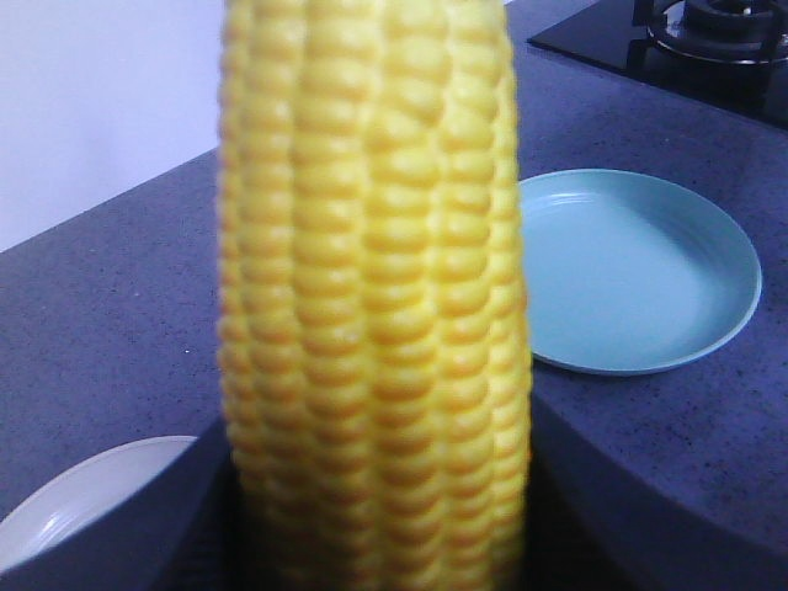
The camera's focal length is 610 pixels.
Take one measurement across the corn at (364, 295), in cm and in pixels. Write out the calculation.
Actual size ≈ 4.2 cm
Edges: (221, 295), (523, 295)
Size in the image = 523 - 221 = 302 px
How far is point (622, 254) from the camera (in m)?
0.449
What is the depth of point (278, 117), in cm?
7.4
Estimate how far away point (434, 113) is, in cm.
7.4
